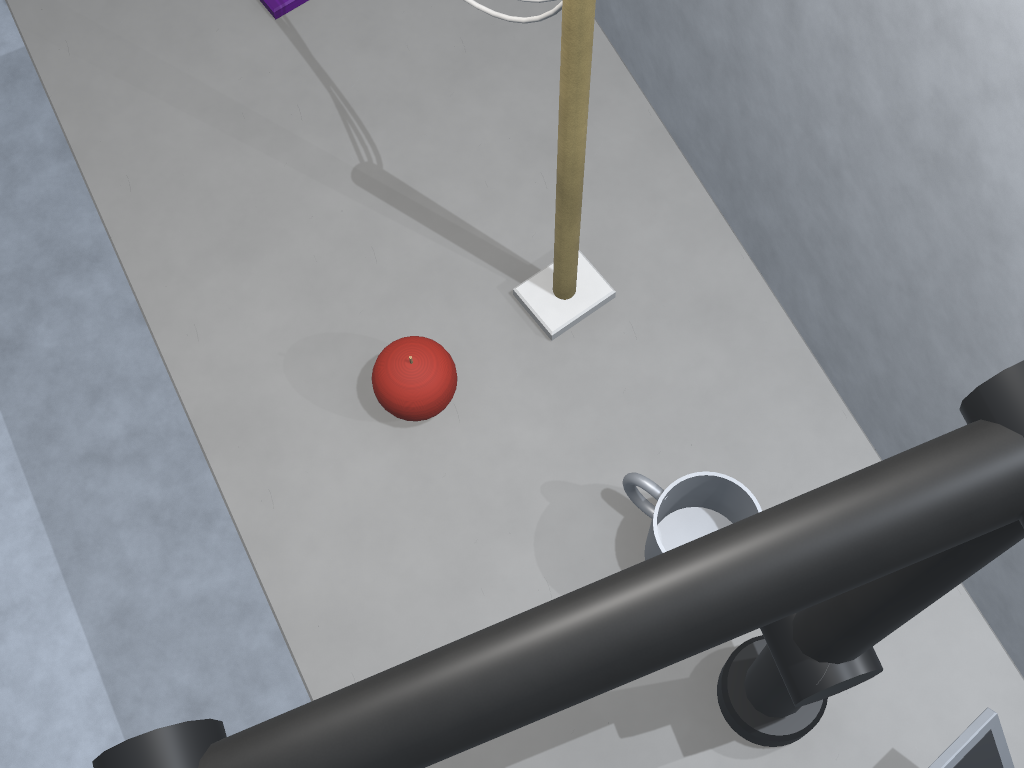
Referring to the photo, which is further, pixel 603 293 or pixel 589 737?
pixel 603 293

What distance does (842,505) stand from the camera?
59.5 centimetres

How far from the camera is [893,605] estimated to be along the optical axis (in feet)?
2.461

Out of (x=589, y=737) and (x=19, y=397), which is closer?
(x=589, y=737)

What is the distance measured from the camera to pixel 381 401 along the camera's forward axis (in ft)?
3.712

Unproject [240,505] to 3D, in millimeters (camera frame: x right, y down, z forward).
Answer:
(-228, 102, 1138)

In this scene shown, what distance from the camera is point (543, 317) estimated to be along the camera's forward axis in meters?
1.188

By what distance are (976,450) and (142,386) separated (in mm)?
1556

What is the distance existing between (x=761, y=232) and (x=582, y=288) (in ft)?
1.759

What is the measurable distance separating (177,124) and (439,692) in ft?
2.751

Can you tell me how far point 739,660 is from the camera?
3.435 feet

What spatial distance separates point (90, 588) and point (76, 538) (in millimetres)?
76

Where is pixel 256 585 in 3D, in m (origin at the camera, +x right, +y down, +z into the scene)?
(-0.347, 0.274, 1.842)

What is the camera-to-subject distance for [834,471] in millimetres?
1144

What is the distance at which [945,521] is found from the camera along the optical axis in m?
0.588

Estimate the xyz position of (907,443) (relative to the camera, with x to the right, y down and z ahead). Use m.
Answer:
(0.448, 0.067, 1.536)

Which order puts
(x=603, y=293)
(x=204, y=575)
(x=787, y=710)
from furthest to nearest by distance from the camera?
(x=204, y=575), (x=603, y=293), (x=787, y=710)

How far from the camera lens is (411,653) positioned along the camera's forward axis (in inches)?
42.81

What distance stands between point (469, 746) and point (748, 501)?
1.627 ft

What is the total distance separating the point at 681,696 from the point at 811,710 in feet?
0.335

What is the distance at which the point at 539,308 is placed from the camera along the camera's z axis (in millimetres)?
1191

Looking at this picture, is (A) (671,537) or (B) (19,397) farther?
(B) (19,397)

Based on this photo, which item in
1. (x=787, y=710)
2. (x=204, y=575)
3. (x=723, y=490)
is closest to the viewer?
(x=787, y=710)
